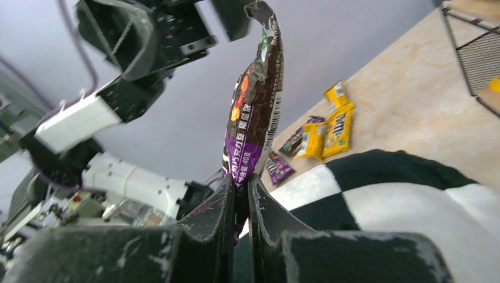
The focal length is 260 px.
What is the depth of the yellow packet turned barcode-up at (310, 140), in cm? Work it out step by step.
Physical size ~ 5.1 cm
Opposite edges: (302, 139), (324, 142)
Size in the image = sqrt((324 - 302)**2 + (142 - 139)**2) = 22 px
Depth = focal length * physical size / size in the image = 260 * 5.1 / 22 = 60.3 cm
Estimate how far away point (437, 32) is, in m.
0.575
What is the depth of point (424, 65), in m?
0.533
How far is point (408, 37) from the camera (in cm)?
64.2
